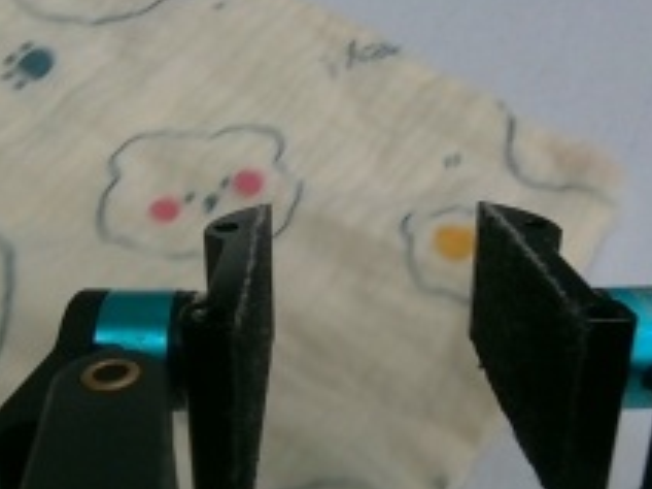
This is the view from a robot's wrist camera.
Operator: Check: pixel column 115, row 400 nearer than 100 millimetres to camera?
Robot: Yep.
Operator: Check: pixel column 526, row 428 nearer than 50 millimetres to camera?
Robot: Nope.
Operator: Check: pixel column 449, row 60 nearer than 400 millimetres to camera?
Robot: Yep.
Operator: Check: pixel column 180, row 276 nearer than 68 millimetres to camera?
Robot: Nope.
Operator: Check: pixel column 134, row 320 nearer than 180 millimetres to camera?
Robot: Yep.
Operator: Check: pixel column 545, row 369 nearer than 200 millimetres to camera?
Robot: Yep.
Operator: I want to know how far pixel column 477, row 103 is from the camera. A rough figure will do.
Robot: Roughly 211 millimetres from the viewpoint.
